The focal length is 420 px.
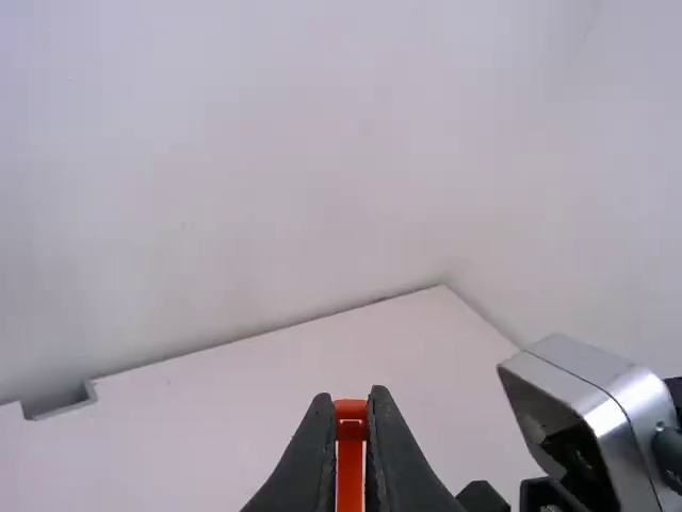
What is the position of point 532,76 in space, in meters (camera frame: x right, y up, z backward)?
(0.330, 0.333, -0.748)

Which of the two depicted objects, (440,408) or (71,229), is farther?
(440,408)

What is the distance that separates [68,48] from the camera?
30.9 centimetres

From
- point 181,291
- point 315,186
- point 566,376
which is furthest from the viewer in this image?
point 315,186

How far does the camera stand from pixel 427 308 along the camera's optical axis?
91.2 cm

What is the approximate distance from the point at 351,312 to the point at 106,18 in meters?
0.59

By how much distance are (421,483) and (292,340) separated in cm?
62.8

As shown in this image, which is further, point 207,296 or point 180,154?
point 207,296

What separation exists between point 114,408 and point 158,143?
0.30m

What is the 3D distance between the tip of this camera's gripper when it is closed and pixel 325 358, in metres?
0.58

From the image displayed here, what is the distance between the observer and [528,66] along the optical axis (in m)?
0.72

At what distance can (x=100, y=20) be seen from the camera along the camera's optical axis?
31.2cm

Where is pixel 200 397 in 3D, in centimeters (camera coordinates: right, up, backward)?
(-18.7, -17.2, -52.0)

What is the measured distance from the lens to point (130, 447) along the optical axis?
0.44 metres

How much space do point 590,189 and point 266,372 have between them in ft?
2.20

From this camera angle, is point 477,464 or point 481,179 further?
point 481,179

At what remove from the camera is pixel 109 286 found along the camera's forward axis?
0.45 m

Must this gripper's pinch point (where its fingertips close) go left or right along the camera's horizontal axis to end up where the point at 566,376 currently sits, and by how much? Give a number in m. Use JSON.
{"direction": "right", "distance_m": 0.063}

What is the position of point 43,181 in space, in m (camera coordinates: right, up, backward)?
(-0.260, 0.066, -0.348)

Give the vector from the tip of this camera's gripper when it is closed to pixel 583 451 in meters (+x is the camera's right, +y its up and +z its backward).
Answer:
(0.065, -0.020, -0.022)

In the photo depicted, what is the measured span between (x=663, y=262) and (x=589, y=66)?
377mm

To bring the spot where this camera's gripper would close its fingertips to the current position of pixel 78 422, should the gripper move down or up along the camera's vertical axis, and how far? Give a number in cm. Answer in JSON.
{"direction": "down", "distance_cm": 13.9}

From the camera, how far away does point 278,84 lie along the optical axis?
0.44 metres

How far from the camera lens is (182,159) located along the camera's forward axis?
1.371ft

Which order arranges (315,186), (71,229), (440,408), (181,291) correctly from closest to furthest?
(71,229) < (181,291) < (315,186) < (440,408)

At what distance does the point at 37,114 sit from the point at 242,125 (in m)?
0.18

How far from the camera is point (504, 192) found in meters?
0.90
